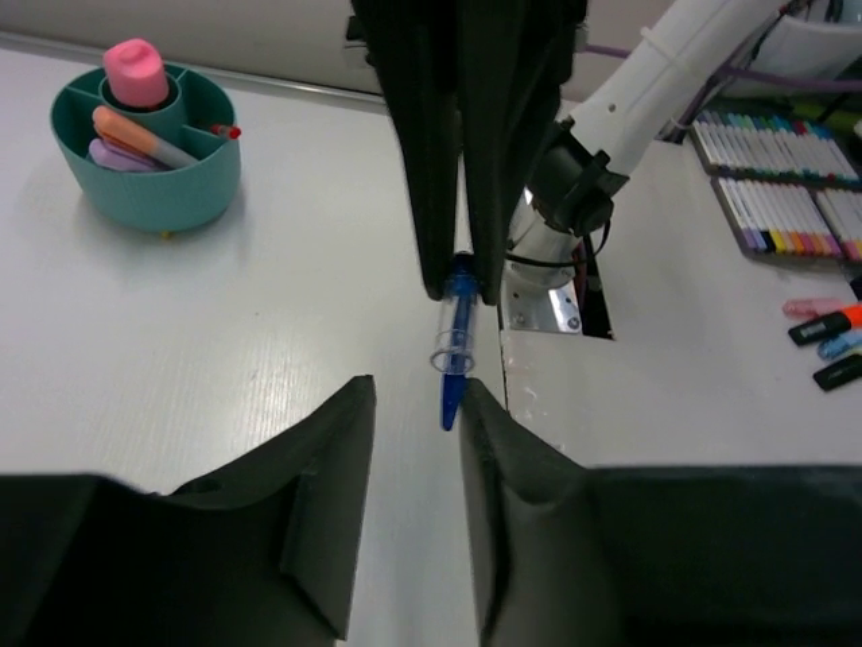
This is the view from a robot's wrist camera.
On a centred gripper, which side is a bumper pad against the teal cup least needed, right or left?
Right.

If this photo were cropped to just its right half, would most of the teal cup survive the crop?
No.

